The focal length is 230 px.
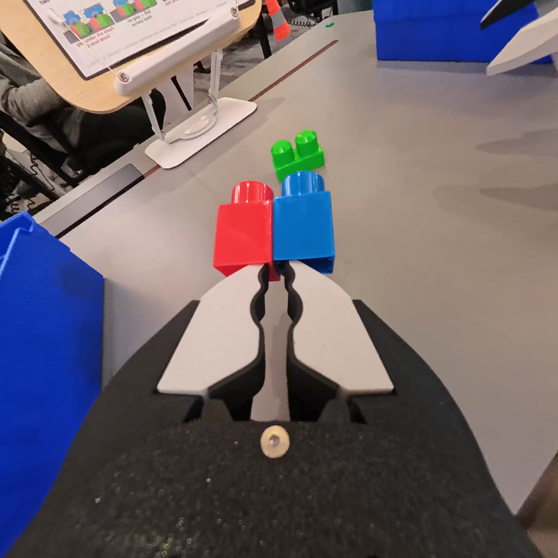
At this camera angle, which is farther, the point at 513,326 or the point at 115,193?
the point at 115,193

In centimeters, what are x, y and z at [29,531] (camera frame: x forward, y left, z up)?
(4.1, 4.4, -4.4)

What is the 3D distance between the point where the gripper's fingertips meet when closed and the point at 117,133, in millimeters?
1630

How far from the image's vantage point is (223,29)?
1.122 feet

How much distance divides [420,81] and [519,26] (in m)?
0.102

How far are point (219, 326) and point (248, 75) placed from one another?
0.731 meters

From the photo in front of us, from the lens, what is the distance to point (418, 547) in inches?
1.45

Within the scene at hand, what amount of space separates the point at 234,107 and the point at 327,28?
1.214ft

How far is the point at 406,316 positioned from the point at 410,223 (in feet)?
0.311

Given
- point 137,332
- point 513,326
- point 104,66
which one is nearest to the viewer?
point 513,326

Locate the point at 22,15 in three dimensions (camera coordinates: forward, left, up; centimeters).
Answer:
(27.4, 29.9, 30.8)

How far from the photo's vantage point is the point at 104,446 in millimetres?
52

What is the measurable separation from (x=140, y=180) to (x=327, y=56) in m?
0.473

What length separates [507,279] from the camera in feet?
0.554

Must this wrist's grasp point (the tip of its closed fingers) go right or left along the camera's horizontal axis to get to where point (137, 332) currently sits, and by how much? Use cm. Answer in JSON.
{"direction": "left", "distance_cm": 14.8}

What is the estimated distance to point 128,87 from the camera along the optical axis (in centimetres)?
31.2

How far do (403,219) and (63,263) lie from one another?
35.5cm

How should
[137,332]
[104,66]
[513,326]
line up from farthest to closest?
[104,66]
[137,332]
[513,326]

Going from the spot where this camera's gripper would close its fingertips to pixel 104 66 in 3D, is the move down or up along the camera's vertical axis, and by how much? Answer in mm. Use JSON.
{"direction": "up", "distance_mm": 271}

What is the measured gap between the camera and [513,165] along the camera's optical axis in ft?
0.717

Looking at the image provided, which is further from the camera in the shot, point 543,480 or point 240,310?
point 543,480

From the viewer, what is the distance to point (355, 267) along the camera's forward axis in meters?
0.211

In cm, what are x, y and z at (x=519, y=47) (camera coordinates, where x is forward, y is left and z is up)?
(15.6, -16.0, 15.4)

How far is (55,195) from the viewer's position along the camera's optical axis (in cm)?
195.3

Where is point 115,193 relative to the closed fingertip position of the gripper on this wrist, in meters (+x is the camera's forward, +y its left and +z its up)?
(0.302, 0.310, 0.153)

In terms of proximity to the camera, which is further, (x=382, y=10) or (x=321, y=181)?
(x=382, y=10)

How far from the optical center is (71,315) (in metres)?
0.227
